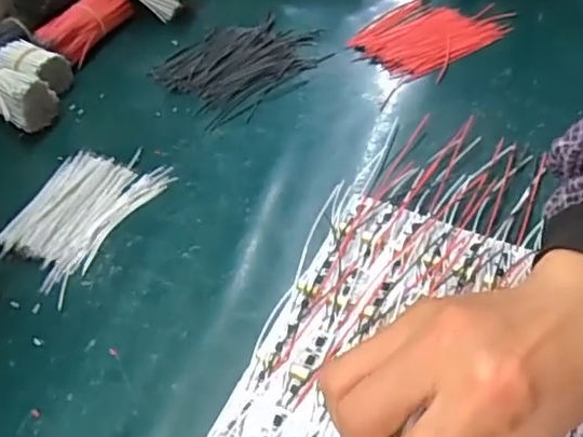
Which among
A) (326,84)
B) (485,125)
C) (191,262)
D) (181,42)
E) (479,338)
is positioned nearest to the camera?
(479,338)

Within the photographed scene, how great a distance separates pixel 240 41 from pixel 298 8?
0.072m

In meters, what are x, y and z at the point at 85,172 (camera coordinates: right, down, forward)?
(-0.141, -0.032, 0.418)

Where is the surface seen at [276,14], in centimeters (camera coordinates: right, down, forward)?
(-1.3, -18.0, 53.4)

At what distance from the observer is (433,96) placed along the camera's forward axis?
44.2 centimetres

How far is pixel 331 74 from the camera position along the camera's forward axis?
18.82 inches

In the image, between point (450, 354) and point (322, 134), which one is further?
point (322, 134)

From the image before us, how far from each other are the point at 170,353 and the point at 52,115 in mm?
236

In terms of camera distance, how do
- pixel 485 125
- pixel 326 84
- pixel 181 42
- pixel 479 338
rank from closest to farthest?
pixel 479 338, pixel 485 125, pixel 326 84, pixel 181 42

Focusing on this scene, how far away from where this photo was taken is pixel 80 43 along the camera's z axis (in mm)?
512

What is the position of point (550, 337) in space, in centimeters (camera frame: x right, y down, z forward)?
(9.5, 4.4, 22.2)

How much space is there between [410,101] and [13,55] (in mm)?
313

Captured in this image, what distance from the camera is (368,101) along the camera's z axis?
0.448 meters

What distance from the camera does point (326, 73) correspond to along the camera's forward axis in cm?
47.9

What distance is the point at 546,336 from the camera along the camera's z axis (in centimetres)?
22.1

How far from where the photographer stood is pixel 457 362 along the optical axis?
213 mm

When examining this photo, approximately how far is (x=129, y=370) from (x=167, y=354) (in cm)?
2.1

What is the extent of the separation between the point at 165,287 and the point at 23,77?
212 mm

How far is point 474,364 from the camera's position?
20.8cm

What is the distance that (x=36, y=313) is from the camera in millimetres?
350

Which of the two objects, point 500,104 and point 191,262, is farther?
point 500,104

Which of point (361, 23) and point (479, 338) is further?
point (361, 23)

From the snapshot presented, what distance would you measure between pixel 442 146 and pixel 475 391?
0.760 ft
